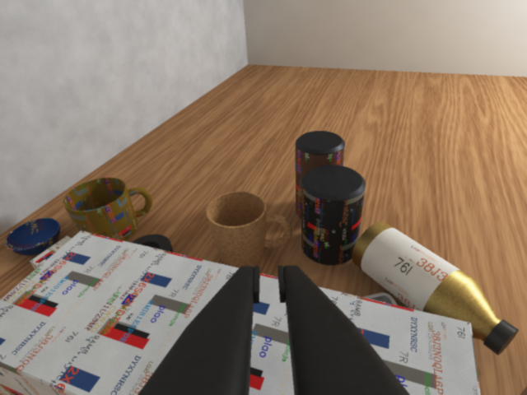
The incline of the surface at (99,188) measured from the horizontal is 89°.
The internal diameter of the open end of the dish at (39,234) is 6.8 centimeters.
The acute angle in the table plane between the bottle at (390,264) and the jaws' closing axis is 57°.
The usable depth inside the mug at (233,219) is 6.8 centimeters.
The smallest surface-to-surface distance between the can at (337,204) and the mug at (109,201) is 23.1 centimeters.
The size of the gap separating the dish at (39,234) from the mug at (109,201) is 2.7 centimeters.
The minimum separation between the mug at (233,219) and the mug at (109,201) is 12.3 centimeters.
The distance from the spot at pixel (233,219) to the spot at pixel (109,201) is 21.0 centimeters.
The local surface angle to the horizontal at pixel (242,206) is 86°.
